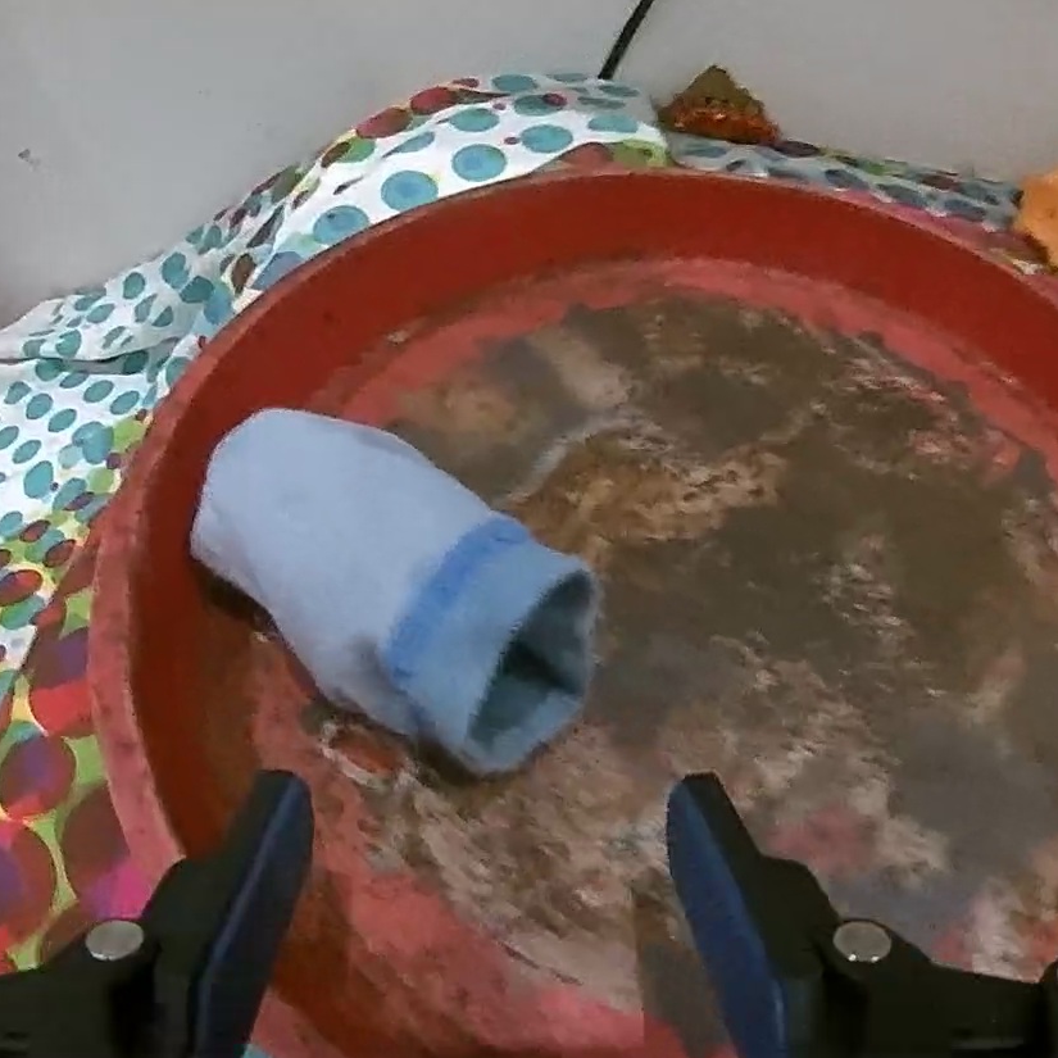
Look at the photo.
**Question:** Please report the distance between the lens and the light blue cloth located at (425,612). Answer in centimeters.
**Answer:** 13.8 cm

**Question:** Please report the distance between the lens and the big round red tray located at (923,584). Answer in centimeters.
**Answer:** 19.3 cm

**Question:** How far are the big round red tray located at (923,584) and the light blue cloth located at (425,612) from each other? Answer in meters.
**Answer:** 0.142 m

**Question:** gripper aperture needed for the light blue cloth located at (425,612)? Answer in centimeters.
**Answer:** 4.9 cm

